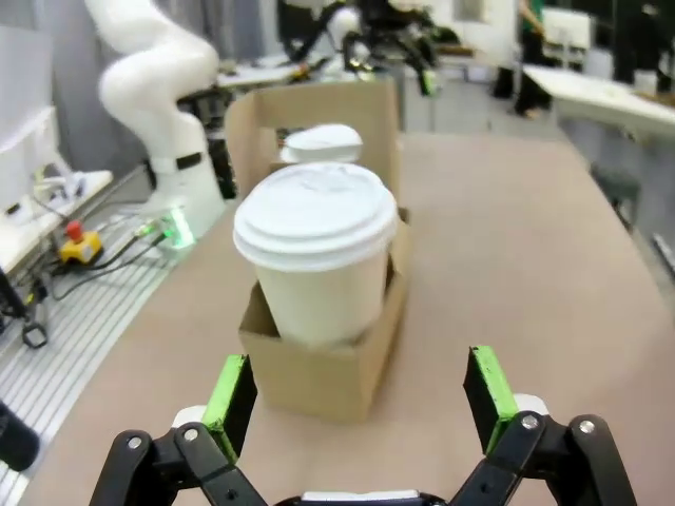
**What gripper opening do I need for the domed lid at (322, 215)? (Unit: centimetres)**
Somewhere near 8.4 centimetres.

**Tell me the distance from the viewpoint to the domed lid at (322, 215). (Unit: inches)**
Estimated at 7.2 inches.

